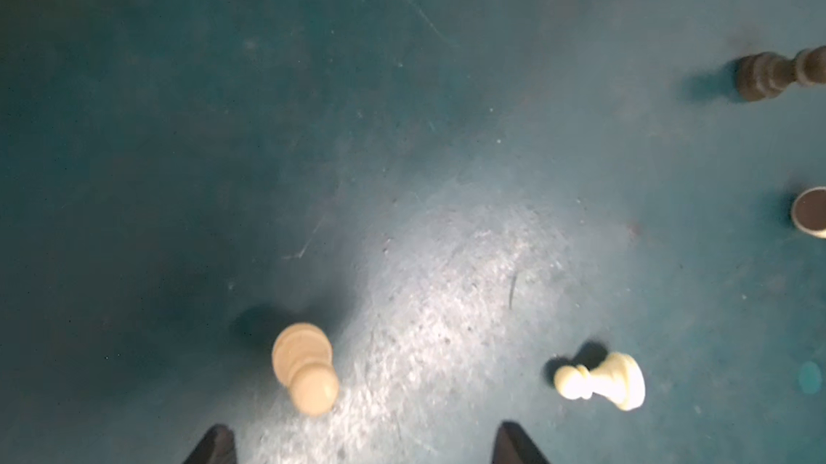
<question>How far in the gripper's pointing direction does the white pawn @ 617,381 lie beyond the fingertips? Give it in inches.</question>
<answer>1.8 in</answer>
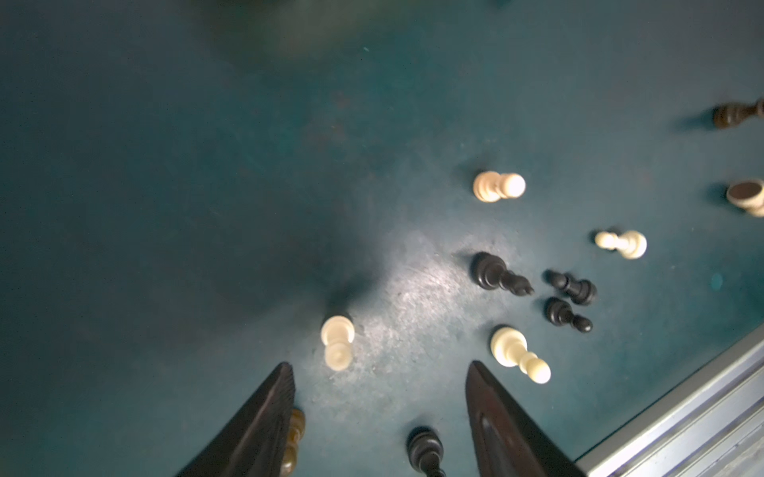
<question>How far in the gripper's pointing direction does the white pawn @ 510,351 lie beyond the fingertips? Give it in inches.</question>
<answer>1.7 in</answer>
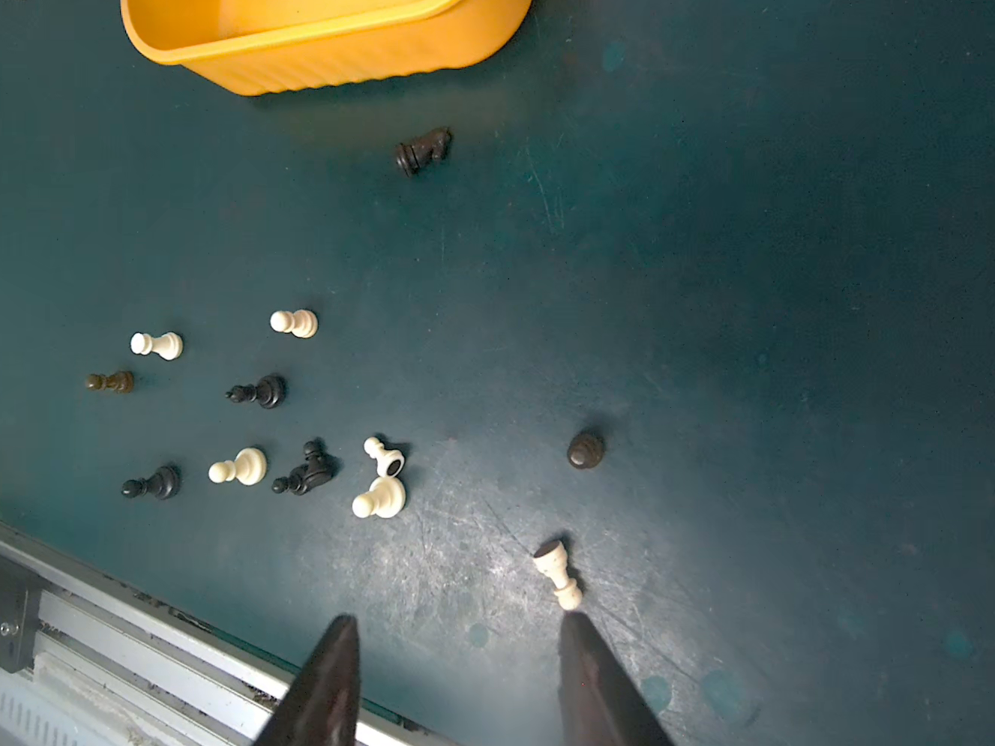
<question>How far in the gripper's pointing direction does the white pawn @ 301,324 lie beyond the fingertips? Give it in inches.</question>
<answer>8.7 in</answer>
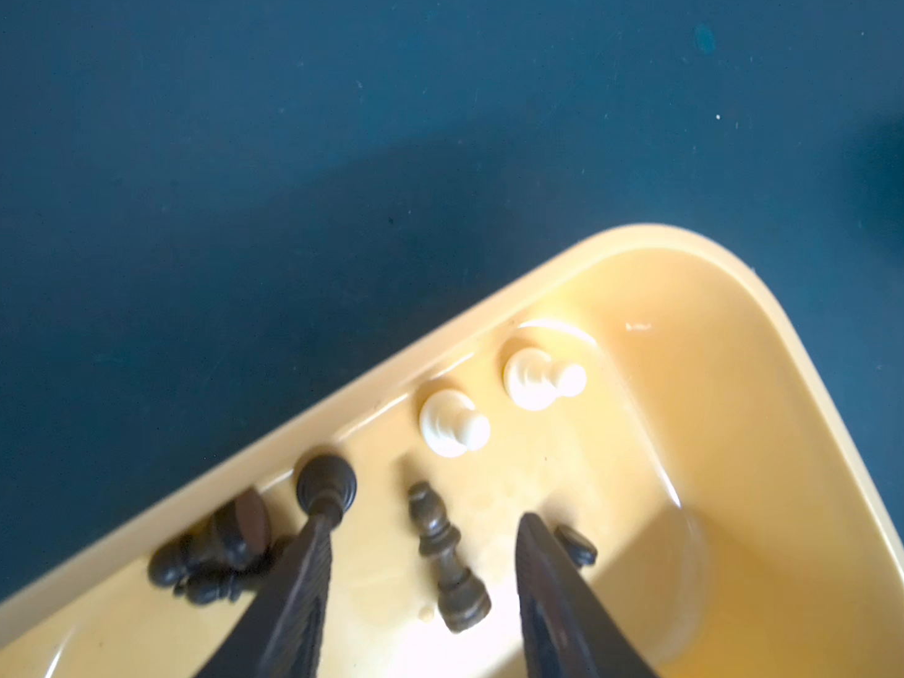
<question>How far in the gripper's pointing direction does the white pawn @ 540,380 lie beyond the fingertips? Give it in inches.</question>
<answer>2.4 in</answer>
